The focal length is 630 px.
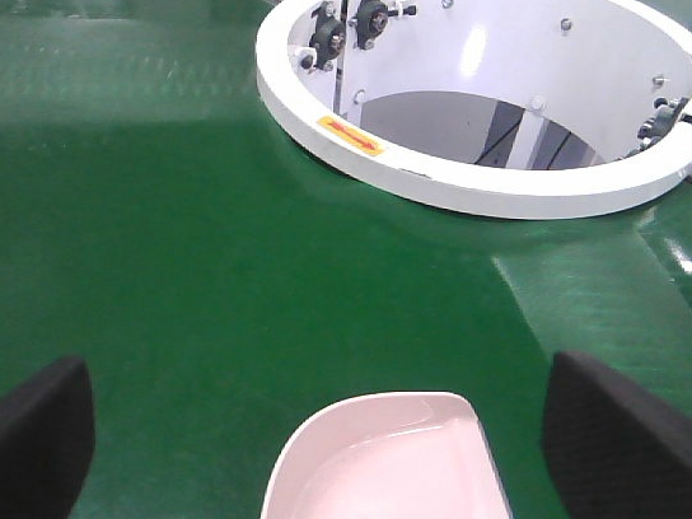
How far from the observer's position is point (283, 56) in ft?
2.472

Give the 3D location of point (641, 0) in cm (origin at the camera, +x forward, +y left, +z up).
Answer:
(109.9, -50.9, 44.7)

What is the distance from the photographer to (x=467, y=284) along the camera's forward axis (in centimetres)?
56.4

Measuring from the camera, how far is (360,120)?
1.136m

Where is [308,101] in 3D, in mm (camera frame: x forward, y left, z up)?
(688, 42, 175)

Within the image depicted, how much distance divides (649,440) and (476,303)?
46.7 centimetres

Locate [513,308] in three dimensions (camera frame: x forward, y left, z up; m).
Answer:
(0.549, -0.143, -0.042)

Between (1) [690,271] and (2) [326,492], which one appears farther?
(1) [690,271]

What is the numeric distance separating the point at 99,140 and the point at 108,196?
97 mm

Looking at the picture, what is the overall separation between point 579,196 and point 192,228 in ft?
1.214

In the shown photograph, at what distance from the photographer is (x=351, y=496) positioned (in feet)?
1.368

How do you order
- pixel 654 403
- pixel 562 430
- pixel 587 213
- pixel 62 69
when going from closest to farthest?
pixel 562 430 → pixel 654 403 → pixel 587 213 → pixel 62 69

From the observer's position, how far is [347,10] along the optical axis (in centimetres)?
95.7

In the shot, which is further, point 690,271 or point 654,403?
point 690,271

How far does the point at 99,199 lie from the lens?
0.600 meters

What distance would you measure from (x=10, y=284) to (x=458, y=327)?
37.2cm

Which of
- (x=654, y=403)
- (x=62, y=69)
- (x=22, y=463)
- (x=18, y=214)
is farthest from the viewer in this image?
(x=62, y=69)

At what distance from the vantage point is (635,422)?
9.3 cm

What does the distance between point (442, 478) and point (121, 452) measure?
8.46 inches

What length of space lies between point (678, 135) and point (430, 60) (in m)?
0.506

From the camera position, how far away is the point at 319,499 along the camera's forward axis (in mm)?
414

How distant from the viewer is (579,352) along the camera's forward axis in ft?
1.709

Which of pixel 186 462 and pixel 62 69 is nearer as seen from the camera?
pixel 186 462
